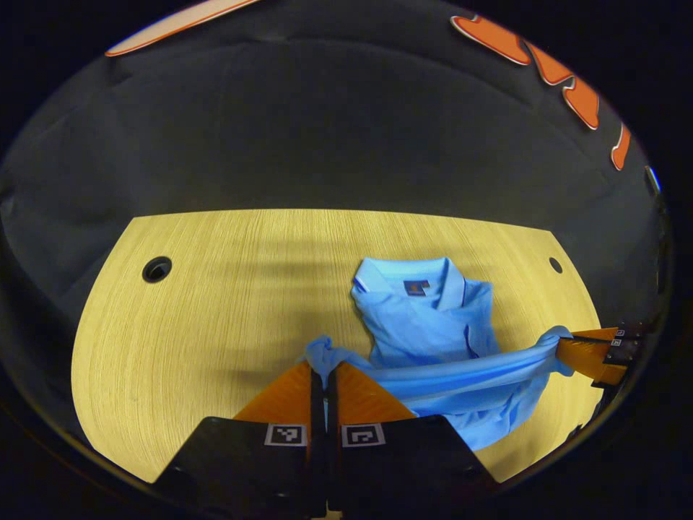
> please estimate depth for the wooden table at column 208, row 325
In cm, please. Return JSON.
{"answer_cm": 24.3}
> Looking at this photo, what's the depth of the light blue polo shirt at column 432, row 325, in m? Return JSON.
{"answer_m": 0.277}
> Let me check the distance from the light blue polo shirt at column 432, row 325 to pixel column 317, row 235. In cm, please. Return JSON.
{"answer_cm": 23.7}
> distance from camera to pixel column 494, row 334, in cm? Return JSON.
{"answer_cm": 27.0}
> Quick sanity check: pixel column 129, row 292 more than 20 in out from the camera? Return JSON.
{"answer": false}
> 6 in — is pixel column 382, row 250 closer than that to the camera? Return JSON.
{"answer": false}
